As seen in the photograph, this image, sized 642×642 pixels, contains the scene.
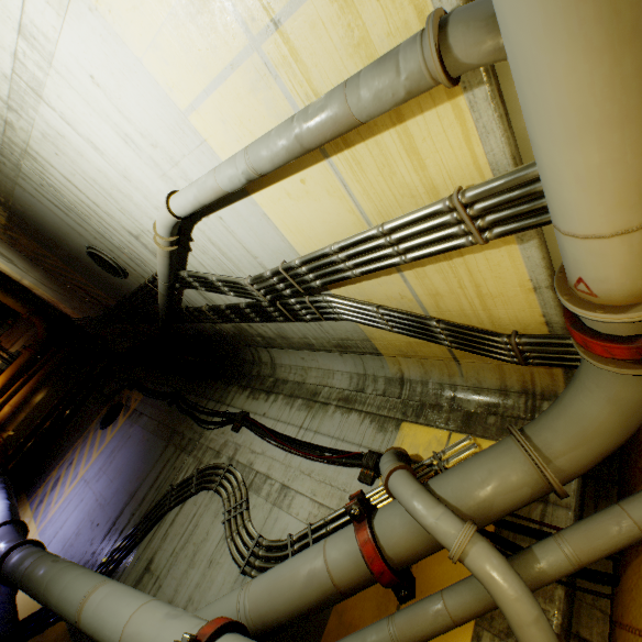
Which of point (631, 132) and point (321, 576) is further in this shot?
point (321, 576)

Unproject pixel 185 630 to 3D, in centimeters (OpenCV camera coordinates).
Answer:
(-116, 265, 306)

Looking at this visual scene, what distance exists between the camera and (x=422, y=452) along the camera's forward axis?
4061mm

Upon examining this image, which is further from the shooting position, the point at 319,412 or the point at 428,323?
the point at 319,412

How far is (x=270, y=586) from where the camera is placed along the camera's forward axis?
331cm

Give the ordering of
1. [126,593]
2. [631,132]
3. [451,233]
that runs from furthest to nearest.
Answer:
[126,593]
[451,233]
[631,132]

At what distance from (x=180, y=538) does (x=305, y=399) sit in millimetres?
2809

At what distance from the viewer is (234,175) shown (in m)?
2.85

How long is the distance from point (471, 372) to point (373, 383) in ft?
4.90

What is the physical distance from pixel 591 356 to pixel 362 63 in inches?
90.9

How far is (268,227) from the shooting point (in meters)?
3.68

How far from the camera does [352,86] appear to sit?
1901 mm

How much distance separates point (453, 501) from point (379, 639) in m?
1.25

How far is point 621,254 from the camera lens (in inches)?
63.4

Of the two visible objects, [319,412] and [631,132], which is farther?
[319,412]

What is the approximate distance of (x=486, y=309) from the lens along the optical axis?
3163 mm

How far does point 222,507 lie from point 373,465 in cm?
266

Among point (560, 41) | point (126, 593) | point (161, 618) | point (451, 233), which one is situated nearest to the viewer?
point (560, 41)

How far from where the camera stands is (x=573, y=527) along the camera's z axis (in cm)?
259

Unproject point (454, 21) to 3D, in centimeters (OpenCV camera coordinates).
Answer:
(58, -129, 150)

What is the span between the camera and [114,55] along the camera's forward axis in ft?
9.19

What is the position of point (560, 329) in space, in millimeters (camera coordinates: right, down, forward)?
(2041, 69, 2940)

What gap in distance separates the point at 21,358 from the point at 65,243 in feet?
31.7
